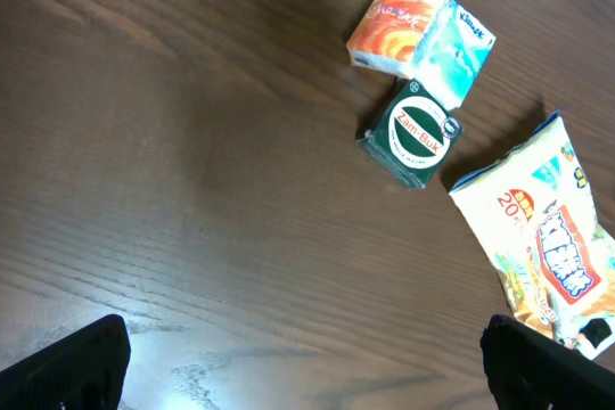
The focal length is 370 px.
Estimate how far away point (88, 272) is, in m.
0.246
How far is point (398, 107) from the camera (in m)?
0.280
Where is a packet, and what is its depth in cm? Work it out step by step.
Location: (579, 296)
Opposite edges: (499, 274), (597, 223)
Span in the image = sqrt((597 - 499)^2 + (274 - 223)^2) = 110 px
Actual span: about 10.0 cm
Depth = focal length * actual span / span in the image = 370 * 10.0 / 110 = 33.6 cm
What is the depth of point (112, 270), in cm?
25.0
